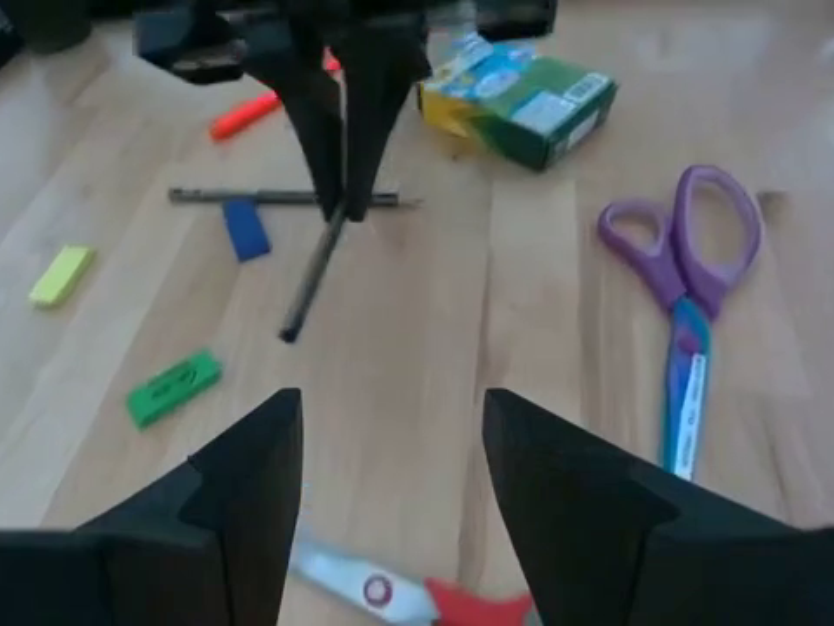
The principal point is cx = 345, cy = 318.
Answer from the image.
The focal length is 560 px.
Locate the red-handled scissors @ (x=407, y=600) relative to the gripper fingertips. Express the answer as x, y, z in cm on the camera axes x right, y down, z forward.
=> (1.3, 8.6, 9.8)
